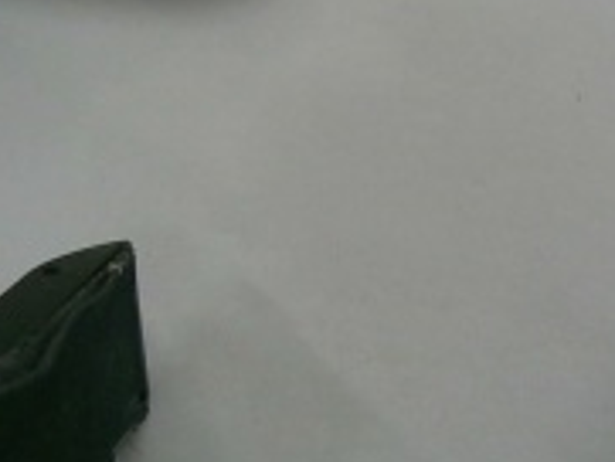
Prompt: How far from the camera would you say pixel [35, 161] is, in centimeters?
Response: 12.8 centimeters.

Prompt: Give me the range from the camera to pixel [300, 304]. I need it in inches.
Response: 4.4 inches.

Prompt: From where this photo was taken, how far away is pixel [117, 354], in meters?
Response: 0.085 meters.

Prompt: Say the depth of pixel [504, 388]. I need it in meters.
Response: 0.102 meters.

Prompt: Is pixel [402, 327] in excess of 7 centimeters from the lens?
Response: Yes.

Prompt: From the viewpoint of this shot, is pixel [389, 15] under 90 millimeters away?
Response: No.

